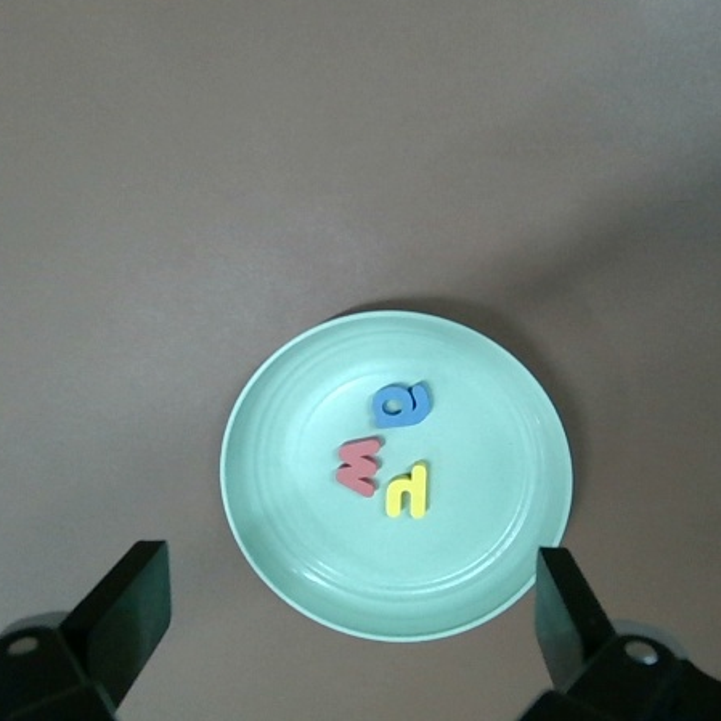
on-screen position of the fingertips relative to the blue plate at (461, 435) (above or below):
below
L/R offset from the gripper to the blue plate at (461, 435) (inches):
2.0 right
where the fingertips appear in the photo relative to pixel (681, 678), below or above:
above
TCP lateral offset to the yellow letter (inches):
0.8 right
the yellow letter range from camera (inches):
14.4
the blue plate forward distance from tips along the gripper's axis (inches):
7.9
